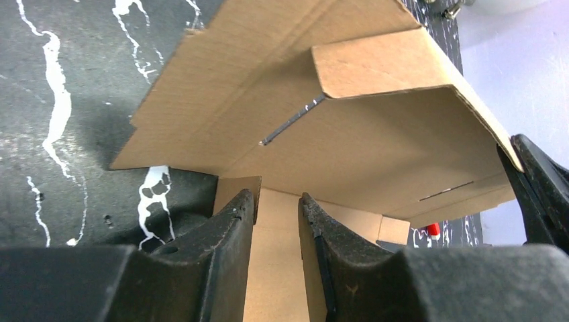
Next, the distance between the spot at pixel (376, 228) and the spot at pixel (548, 261). Answer in mm. Leave out the unit. 294
Estimate how far from the lens the spot at pixel (488, 225) is. Answer in mm. Leave out the unit. 679
How far into the scene is the spot at pixel (376, 228), counting from the camera, in mm? Leave out the unit. 312
Estimate the real-world distance between the spot at pixel (56, 80) and the spot at pixel (488, 225). Answer in mm. Leave out the unit. 832
Kindly provide the distance between the spot at pixel (31, 208) and the spot at pixel (488, 41). Answer in mm. Leave out the unit. 835
